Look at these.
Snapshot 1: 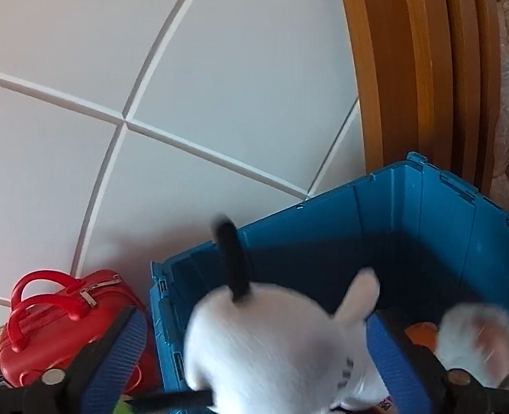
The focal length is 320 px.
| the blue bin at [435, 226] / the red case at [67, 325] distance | 55 cm |
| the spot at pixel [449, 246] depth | 38 cm |
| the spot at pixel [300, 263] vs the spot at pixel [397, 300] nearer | the spot at pixel [300, 263] |
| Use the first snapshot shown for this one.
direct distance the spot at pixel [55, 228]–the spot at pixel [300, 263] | 41 cm |
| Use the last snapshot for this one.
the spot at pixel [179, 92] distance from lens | 48 cm |
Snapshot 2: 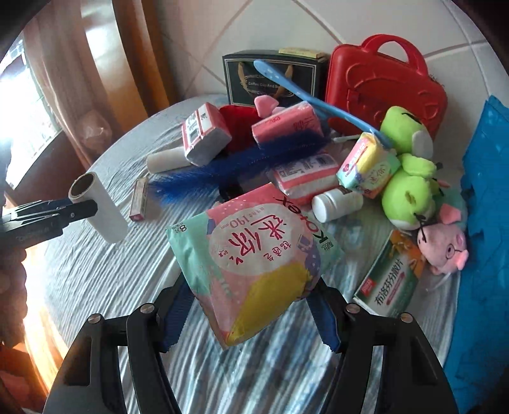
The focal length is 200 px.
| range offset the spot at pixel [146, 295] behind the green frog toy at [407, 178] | 4 cm |
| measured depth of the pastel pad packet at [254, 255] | 9 cm |
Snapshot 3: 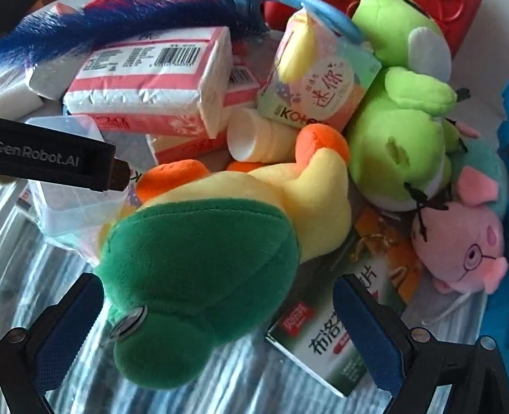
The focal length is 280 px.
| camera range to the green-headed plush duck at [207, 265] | 12 cm |
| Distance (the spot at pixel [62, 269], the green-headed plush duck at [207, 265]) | 18 cm |
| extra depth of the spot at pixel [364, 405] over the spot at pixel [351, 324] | 9 cm |
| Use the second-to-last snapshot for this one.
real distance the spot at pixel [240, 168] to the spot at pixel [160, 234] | 18 cm |
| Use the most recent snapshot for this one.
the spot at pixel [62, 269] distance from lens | 21 cm |
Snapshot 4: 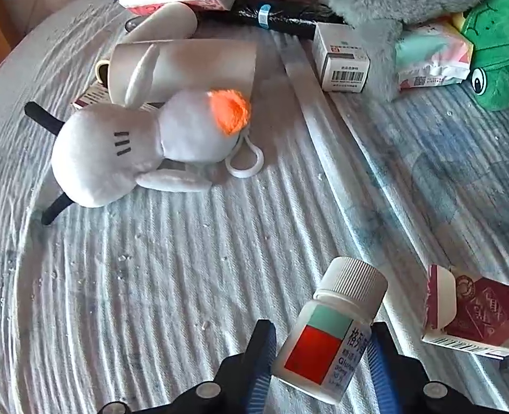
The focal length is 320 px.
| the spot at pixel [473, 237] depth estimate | 15 cm |
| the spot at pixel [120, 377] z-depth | 14 cm |
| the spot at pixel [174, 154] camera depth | 17 cm |
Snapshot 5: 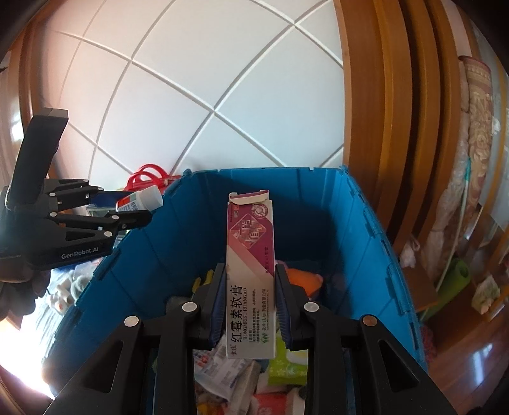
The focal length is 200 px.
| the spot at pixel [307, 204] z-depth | 47 cm |
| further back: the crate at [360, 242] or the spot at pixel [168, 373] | the crate at [360, 242] |
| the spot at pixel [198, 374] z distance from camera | 23 cm |
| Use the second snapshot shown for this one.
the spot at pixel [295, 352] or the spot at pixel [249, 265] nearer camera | the spot at pixel [249, 265] |
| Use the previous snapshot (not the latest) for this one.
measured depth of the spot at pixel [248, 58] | 19 cm |
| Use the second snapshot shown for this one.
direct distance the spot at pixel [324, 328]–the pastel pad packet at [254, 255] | 5 cm |
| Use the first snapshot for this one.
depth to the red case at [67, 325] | 39 cm |
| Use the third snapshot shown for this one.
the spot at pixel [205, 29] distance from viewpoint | 21 cm |
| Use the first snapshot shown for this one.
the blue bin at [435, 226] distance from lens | 40 cm |
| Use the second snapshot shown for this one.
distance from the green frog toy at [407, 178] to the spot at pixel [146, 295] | 45 cm |
